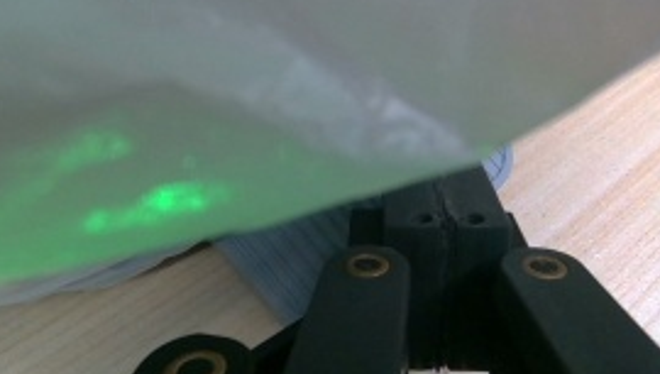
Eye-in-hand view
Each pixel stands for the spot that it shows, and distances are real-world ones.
Going straight from the point at (169,265) to the point at (47,289) covers 3.0 cm.
The direct distance between the point at (636,216) and the point at (583,245) works out to 2.0 cm.
The point at (255,81) sits 10.1 cm from the camera.
Looking through the camera, the point at (47,289) is about 11.4 cm away.
